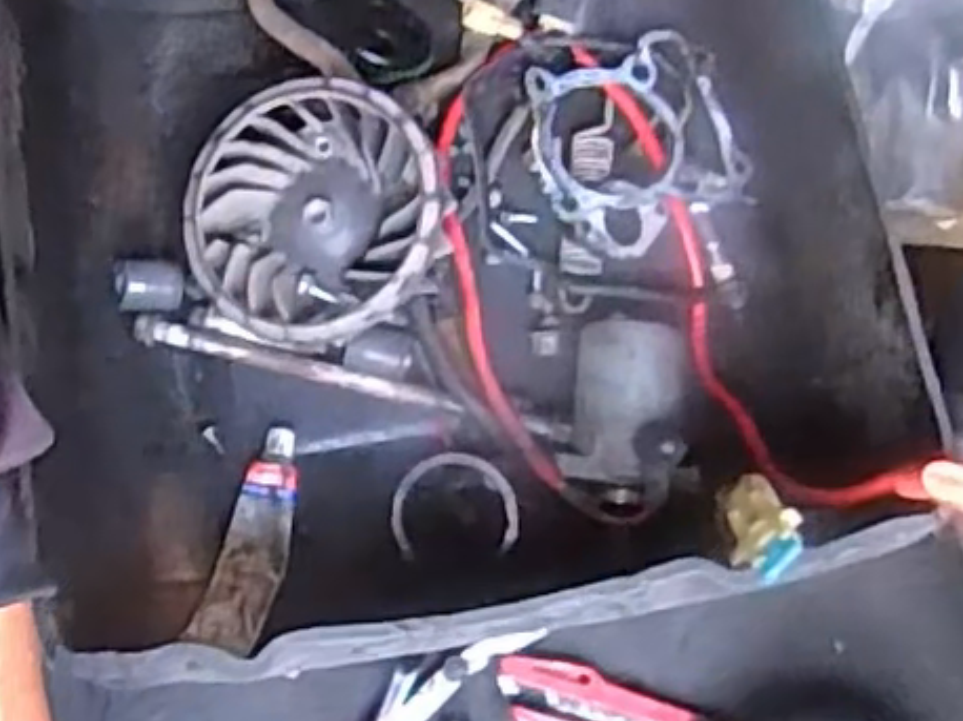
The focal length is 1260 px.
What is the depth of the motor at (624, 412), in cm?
58.0
